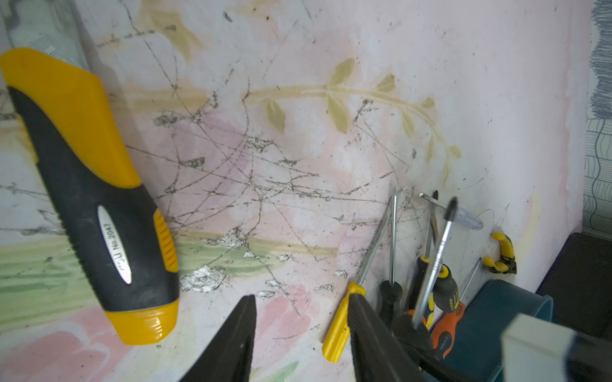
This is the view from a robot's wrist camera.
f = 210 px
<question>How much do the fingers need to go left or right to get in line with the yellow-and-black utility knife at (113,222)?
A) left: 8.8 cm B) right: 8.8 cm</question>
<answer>A</answer>
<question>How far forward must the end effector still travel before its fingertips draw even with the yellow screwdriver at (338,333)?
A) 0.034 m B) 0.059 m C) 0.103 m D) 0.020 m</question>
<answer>B</answer>
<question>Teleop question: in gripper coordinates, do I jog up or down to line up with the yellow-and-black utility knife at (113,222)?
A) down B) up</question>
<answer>B</answer>
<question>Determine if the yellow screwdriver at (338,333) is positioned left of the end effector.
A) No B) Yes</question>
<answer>A</answer>
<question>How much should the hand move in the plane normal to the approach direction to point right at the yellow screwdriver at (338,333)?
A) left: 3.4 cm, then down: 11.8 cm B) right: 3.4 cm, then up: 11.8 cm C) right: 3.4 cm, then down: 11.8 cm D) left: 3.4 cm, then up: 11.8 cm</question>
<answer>C</answer>
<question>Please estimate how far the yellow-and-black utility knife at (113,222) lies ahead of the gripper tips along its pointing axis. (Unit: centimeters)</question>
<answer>2.0 cm</answer>
